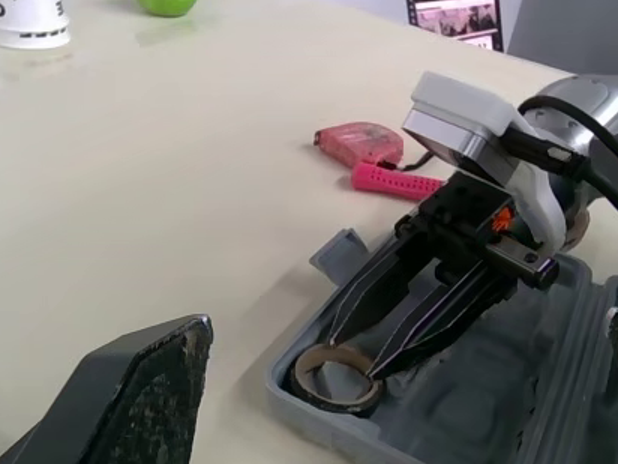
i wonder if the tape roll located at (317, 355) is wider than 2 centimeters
yep

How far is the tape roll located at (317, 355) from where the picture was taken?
about 0.268 meters

